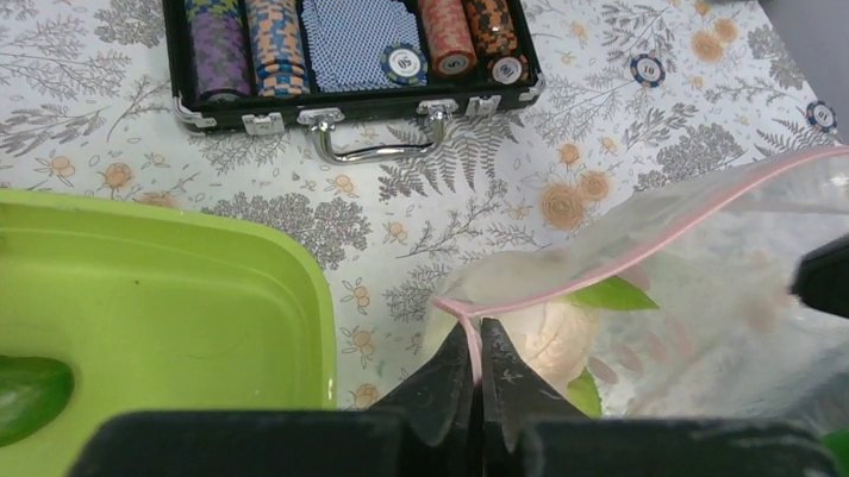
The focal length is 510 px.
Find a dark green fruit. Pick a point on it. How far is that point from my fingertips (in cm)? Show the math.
Where the fingertips would meet: at (479, 328), depth ≈ 14.9 cm
Dark green fruit: at (26, 383), depth ≈ 29.7 cm
Ahead = object depth - fingertip depth = 29.7 - 14.9 = 14.8 cm
Right of the fingertips ≈ -26.8 cm
Down from the fingertips ≈ 5.2 cm
Total distance = √(ahead² + right² + down²) = √(14.8² + (-26.8)² + 5.2²) = 31.1 cm
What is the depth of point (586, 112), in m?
0.506
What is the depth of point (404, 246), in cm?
42.4
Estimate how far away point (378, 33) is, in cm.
43.9
